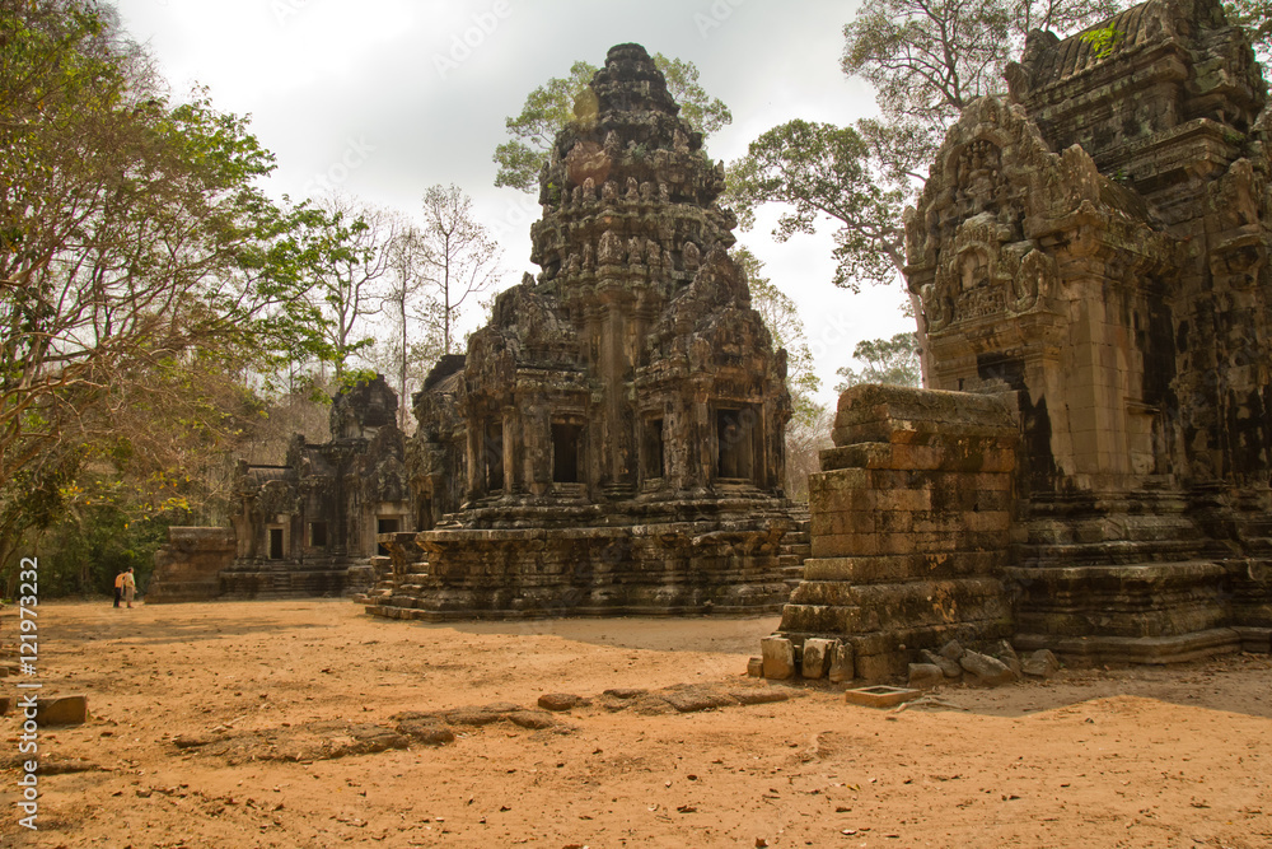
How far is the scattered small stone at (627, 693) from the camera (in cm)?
683.6
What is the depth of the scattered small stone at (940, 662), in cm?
688.3
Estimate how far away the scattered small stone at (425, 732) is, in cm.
560.9
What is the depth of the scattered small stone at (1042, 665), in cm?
709.0
